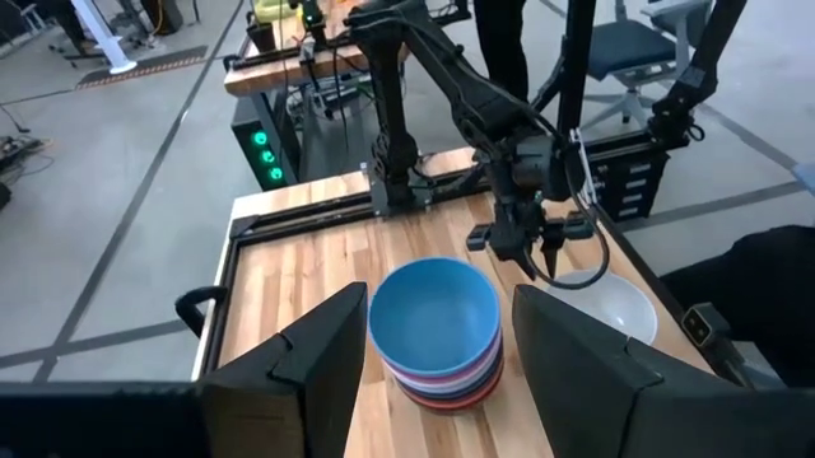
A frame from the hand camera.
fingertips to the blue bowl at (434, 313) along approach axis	0.366 metres
